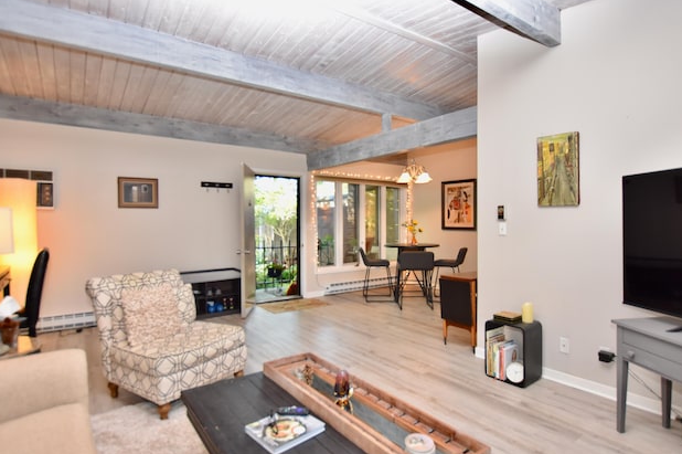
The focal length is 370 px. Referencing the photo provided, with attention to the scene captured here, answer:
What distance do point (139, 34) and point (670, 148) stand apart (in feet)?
12.5

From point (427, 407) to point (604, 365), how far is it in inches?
52.0

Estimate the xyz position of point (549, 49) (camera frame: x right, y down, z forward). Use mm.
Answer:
(1624, -1387, 2891)

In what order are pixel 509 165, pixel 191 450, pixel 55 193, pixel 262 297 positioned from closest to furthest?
pixel 191 450 → pixel 509 165 → pixel 55 193 → pixel 262 297

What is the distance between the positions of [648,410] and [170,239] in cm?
536

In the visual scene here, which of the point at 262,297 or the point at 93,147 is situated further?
the point at 262,297

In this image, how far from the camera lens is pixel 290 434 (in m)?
1.51

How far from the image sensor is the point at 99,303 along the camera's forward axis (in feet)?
9.03

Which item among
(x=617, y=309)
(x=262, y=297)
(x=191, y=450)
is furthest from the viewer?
(x=262, y=297)

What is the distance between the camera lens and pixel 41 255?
3.26m

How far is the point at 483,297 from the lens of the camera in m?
3.40

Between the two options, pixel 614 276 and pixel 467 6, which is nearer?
pixel 467 6

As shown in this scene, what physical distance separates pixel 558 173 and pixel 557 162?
9 centimetres

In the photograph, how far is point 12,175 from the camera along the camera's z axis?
4.30m

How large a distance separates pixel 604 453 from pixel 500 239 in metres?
1.68

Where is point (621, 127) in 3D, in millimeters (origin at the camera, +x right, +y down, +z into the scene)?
(1925, -681, 2536)

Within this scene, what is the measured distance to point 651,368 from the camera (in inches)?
78.6

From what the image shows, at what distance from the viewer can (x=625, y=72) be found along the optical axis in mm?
2511

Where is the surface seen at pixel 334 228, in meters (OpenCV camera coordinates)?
(-0.11, 0.02, 7.03)

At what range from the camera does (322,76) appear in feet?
13.1

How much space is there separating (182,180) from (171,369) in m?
3.51

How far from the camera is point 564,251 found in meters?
2.84

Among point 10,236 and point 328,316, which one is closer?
point 10,236
